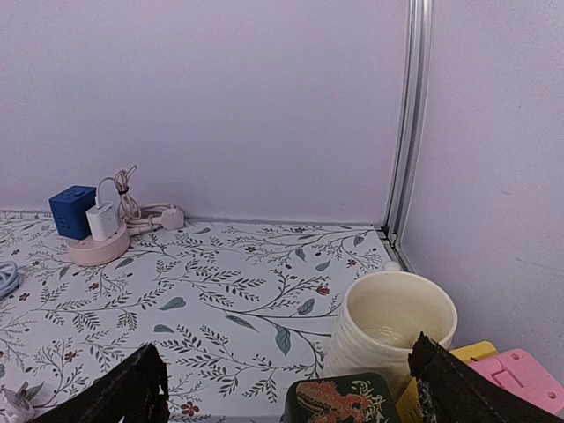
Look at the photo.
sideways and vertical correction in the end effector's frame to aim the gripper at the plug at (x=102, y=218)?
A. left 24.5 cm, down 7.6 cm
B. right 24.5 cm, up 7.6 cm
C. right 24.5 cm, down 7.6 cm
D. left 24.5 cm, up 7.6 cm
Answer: A. left 24.5 cm, down 7.6 cm
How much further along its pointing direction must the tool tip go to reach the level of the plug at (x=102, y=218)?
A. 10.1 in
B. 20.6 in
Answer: A. 10.1 in
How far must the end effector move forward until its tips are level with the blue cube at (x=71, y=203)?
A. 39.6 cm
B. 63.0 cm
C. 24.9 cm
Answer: C. 24.9 cm
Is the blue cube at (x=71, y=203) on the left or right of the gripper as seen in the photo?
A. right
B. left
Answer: B. left
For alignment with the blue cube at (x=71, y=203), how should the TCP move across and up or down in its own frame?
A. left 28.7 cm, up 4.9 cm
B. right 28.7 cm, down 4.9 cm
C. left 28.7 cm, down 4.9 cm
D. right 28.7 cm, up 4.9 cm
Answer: C. left 28.7 cm, down 4.9 cm
